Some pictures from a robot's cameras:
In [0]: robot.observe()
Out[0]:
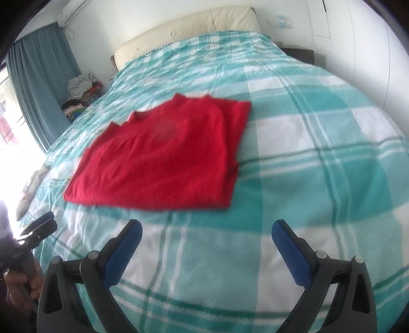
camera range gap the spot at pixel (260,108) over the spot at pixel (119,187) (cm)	4.0
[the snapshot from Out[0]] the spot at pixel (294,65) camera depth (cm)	32.9
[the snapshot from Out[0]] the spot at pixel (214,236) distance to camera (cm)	13.2
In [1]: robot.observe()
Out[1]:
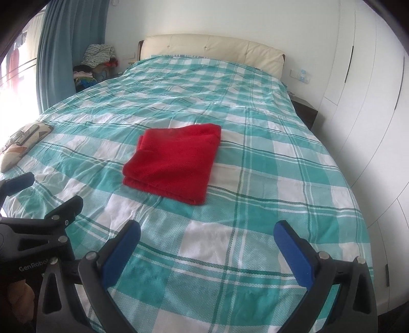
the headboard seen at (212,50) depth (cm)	125.0
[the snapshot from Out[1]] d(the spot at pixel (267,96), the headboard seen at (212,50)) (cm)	85.4
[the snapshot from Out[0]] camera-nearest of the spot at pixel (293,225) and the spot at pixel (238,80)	spot at pixel (293,225)
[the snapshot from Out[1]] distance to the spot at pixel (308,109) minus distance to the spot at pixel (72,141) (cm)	85.9
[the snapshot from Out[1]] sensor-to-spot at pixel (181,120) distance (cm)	53.2
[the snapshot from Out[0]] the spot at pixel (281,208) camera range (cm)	13.1
